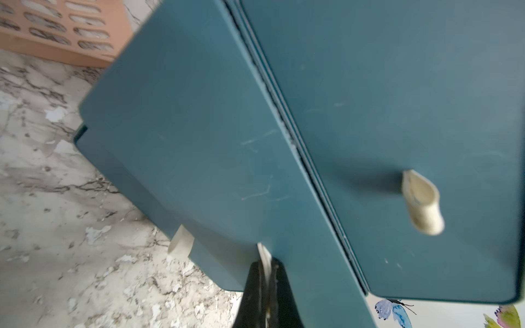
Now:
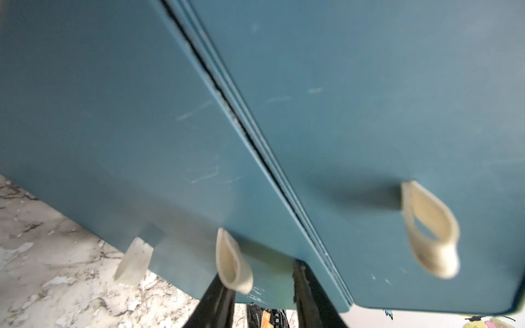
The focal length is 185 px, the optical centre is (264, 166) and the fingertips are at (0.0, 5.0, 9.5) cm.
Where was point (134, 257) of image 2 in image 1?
[183, 237]
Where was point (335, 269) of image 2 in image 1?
[352, 252]
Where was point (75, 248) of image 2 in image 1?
[136, 234]
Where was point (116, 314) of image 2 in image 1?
[163, 293]
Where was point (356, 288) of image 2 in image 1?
[371, 273]
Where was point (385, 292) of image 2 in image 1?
[396, 278]
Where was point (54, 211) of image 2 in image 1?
[126, 202]
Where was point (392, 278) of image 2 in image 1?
[402, 261]
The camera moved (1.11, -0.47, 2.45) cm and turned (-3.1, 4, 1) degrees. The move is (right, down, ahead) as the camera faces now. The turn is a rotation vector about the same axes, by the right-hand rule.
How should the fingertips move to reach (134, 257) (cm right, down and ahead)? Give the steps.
Same point in image 1: (183, 237)
Lens distortion: small
Without the rotation = (183, 237) rotated by (3.1, -4, -1) degrees = (170, 229)
Disparity in x = 170 - 134 = 36 px
Pixels from centre = 170 - 264 = -94 px
Depth = (focal length × move right - pixels from centre × move ahead) / disparity = (185 × 1.11 - (-94) × 2.45) / 36 = (205.35 - (-230.3)) / 36 = 435.65 / 36 = 12.1 cm
Right of the camera ≈ -8.5 cm
Down from the camera ≈ 5.6 cm
Offset = (right, down, depth) - fingertips = (-8.5, 5.6, 12.1) - (0.0, 5.0, 9.5) = (-8.5, 0.6, 2.6) cm
Between the fingers? no
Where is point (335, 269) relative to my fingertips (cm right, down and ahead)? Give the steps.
Same point in image 1: (352, 252)
Lens distortion: small
Without the rotation = (352, 252) rotated by (3.1, -4, -1) degrees = (336, 236)
Disparity in y = 236 - 269 = -33 px
Pixels from centre = 236 - 166 = 70 px
Depth = (focal length × move down - pixels from centre × move ahead) / disparity = (185 × (-0.47) - 70 × 2.45) / (-33) = (-86.95 - 171.5) / (-33) = -258.45 / (-33) = 7.8 cm
Right of the camera ≈ 3.0 cm
Down from the camera ≈ 4.1 cm
Offset = (right, down, depth) - fingertips = (3.0, 4.1, 7.8) - (0.0, 5.0, 9.5) = (3.0, -0.9, -1.7) cm
Between the fingers? maybe
